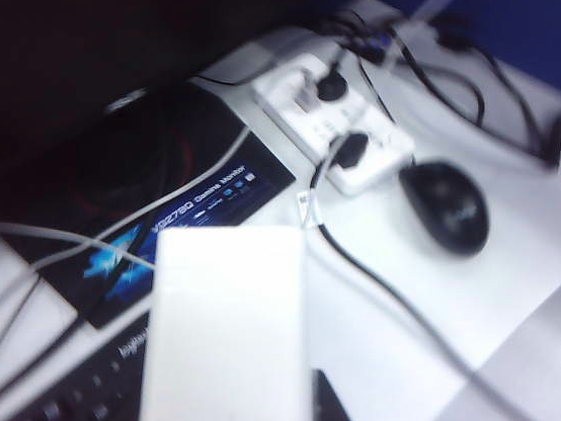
<question>Do you know how wide the mouse is? Answer in cm. Format: JSON</question>
<answer>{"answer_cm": 6.2}</answer>
<question>Looking at this picture, how long is the mouse? Answer in cm. Format: JSON</question>
<answer>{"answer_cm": 9.8}</answer>
